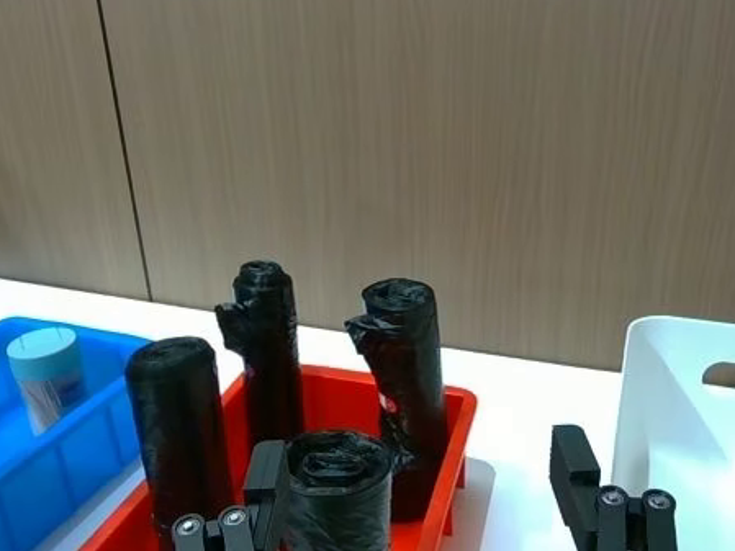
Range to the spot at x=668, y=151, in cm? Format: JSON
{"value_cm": 51.2}
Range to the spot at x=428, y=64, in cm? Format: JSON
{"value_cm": 55.5}
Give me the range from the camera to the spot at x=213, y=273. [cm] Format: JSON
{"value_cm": 73.1}
